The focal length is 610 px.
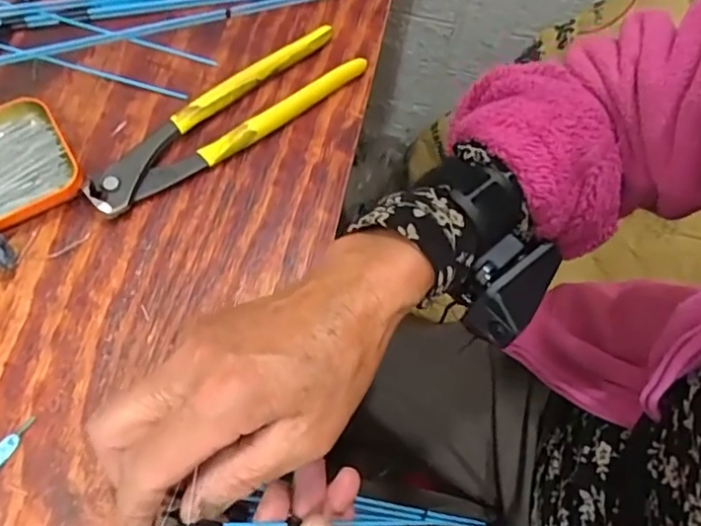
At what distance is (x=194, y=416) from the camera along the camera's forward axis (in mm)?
240

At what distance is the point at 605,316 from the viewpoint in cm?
49.6

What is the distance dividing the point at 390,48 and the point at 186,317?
825mm

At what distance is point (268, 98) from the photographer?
1.401 feet

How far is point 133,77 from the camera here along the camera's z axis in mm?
430

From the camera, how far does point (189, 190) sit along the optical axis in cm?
39.2

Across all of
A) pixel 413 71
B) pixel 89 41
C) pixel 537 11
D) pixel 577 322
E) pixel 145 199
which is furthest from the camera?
pixel 413 71

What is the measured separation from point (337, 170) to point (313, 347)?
0.18 metres

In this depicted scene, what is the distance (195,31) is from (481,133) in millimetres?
235

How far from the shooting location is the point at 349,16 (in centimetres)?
46.1

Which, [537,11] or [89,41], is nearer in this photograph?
[89,41]

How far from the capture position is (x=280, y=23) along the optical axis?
45.3cm

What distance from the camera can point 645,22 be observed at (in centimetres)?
32.5

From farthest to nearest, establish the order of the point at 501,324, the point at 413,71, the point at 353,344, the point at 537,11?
the point at 413,71 → the point at 537,11 → the point at 501,324 → the point at 353,344

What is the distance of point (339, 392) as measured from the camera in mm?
262

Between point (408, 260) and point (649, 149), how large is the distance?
0.14 meters

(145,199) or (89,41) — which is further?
(89,41)

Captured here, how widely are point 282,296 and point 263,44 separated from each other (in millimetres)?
243

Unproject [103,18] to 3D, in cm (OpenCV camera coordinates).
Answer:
(-17.9, -17.7, 44.2)

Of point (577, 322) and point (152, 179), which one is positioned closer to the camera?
point (152, 179)

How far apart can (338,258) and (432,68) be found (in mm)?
863

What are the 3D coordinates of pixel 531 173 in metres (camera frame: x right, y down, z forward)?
(0.093, -0.046, 0.311)

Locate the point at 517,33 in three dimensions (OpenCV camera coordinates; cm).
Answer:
(26.4, -36.3, 95.9)
